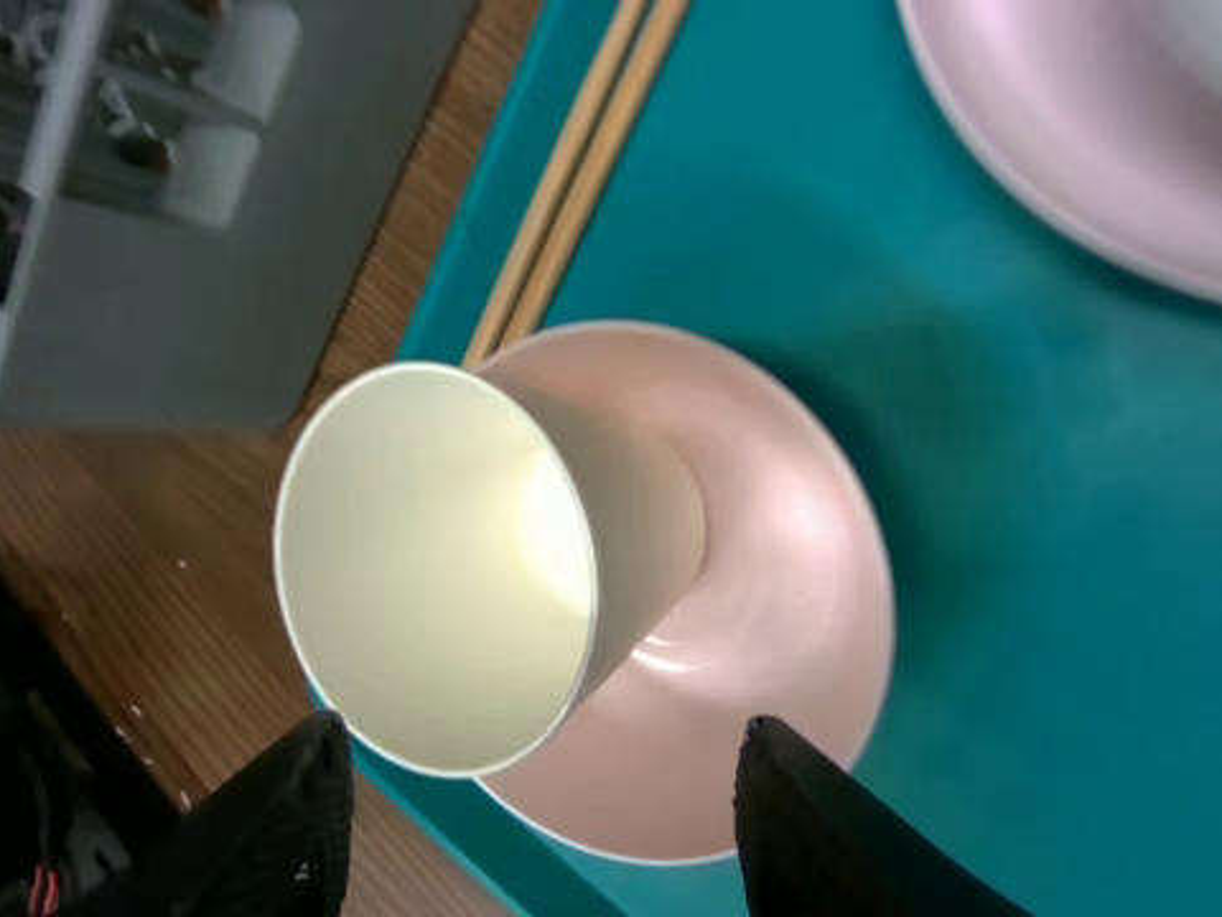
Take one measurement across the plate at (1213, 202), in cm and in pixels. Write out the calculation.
Physical size ≈ 3.8 cm
Edge pixels: (1074, 238), (1193, 79)
Apparent size = √((1193 − 1074)² + (238 − 79)²) = 199 px
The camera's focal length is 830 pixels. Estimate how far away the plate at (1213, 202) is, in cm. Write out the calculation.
Depth = focal length × physical size ÷ apparent size = 830 × 3.8 ÷ 199 = 15.8 cm
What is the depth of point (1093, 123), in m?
0.164
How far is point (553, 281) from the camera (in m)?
0.231
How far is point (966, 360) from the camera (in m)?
0.187
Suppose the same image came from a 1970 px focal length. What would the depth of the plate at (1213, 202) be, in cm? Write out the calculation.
Depth = focal length × physical size ÷ apparent size = 1970 × 3.8 ÷ 199 = 37.6 cm
